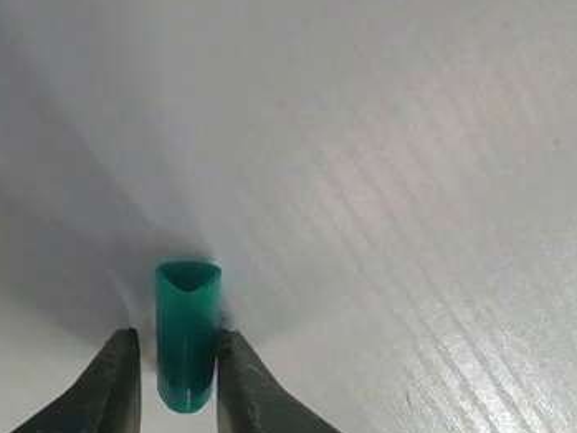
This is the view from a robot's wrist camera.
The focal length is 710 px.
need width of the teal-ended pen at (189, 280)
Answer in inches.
0.5 in
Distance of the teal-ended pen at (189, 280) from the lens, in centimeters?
13.5 cm
